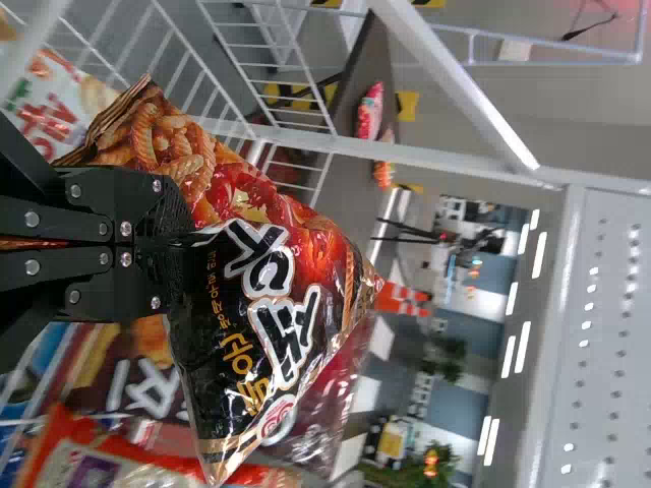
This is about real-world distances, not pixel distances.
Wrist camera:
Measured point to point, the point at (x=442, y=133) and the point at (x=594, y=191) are 158.5cm apart.
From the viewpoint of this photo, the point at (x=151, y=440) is 31.1cm away.
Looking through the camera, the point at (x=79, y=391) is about 31.1cm away.
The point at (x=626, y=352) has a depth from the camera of 31.6cm.
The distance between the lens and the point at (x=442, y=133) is 185.5cm.
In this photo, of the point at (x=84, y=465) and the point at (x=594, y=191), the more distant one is the point at (x=594, y=191).
